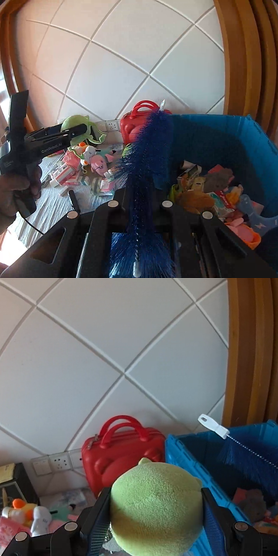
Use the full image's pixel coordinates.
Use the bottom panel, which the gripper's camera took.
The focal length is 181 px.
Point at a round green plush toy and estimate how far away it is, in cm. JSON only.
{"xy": [156, 513], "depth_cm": 9.1}
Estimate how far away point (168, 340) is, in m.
0.603
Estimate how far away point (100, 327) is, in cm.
49.1
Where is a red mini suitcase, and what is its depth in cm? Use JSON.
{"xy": [122, 454], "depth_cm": 56.3}
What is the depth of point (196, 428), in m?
0.849
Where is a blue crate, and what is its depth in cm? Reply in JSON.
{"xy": [189, 454], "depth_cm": 38.2}
